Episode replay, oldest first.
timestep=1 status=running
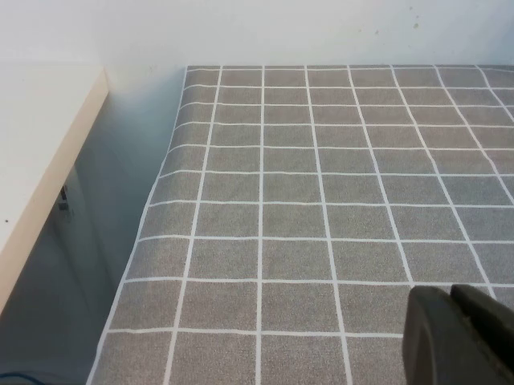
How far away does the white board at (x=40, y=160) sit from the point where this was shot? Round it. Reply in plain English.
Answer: It's roughly 42 cm from the lens.
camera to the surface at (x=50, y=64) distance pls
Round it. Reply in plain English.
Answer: About 55 cm.
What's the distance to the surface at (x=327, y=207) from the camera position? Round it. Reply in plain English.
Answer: 37 cm.
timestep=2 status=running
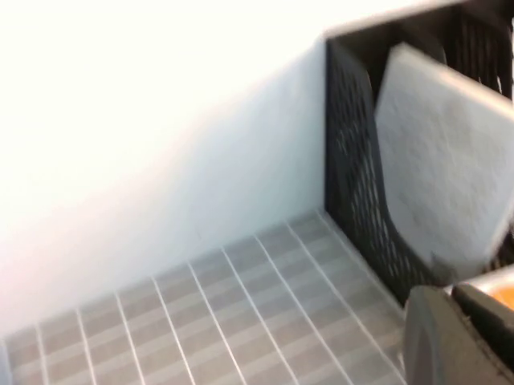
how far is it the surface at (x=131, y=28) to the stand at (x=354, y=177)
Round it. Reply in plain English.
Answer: Straight line: 31 cm.
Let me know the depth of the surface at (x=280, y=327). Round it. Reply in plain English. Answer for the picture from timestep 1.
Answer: Its depth is about 29 cm.
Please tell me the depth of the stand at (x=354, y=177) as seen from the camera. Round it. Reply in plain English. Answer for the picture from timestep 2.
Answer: Looks like 59 cm.
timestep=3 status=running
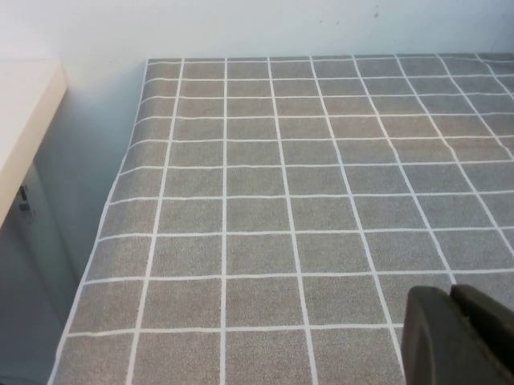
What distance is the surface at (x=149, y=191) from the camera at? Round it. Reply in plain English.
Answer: About 37 cm from the camera.
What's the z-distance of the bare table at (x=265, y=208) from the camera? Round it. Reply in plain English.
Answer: That's 36 cm.
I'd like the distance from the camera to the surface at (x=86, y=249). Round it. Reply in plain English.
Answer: Approximately 74 cm.
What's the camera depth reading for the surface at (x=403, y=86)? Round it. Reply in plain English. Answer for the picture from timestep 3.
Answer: The depth is 51 cm.
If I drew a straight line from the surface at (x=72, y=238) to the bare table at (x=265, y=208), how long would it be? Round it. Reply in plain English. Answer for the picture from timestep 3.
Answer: Somewhere around 45 cm.
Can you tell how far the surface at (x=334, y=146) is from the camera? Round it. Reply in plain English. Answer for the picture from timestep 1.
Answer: Looks like 44 cm.
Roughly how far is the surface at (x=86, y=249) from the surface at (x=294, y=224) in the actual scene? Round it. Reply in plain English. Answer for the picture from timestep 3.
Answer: About 48 cm, straight-line.
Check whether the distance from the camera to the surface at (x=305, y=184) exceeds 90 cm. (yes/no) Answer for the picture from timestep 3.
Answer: No.
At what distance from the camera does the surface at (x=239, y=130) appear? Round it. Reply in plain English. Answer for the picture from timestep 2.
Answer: Depth: 55 cm.
